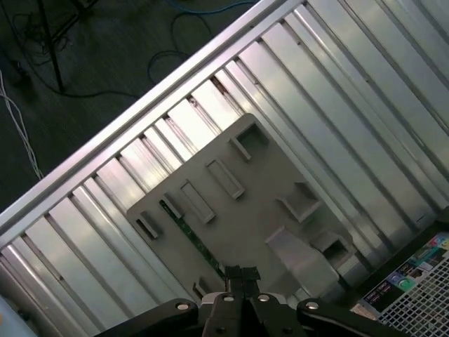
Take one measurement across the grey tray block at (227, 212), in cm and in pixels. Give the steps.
Actual span ~ 21.5 cm
Edges: (186, 162), (294, 293)
Span in pixels = sqrt((294 - 186)**2 + (293 - 162)**2) = 170 px
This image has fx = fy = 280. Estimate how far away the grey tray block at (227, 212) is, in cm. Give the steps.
Distance from the camera = focal length * actual span / span in pixels = 280 * 21.5 / 170 = 35.4 cm
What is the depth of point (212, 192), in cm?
34.9
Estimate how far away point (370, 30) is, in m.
0.364
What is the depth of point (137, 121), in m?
0.362
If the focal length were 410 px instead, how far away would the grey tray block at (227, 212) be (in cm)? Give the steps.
Distance from the camera = focal length * actual span / span in pixels = 410 * 21.5 / 170 = 51.9 cm
